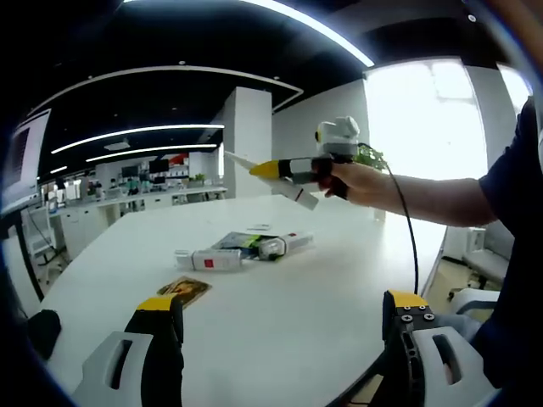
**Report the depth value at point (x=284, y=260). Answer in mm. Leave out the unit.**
313

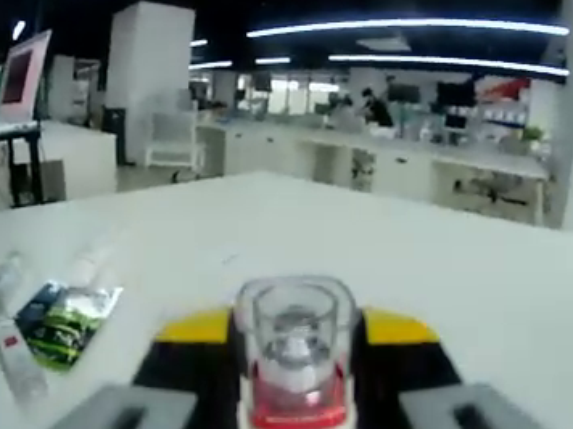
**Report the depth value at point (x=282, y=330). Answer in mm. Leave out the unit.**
100

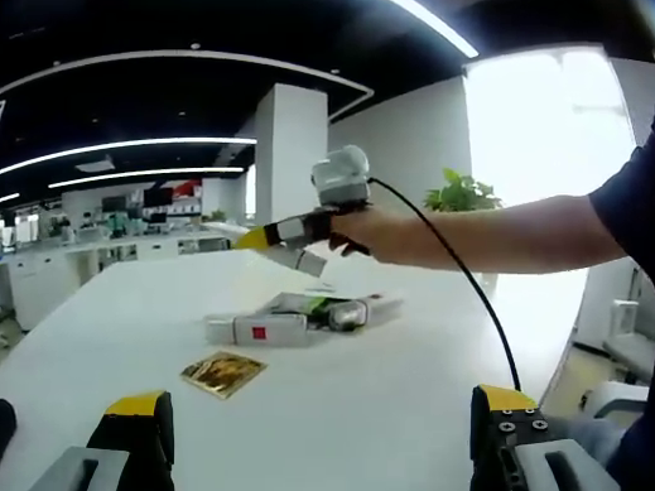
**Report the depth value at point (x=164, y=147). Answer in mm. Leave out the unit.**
4353

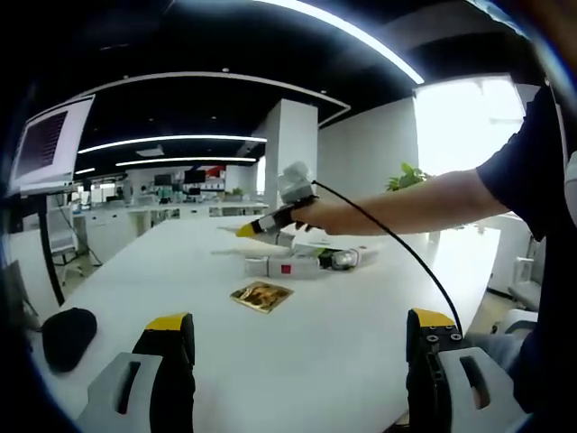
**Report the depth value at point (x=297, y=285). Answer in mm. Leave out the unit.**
274

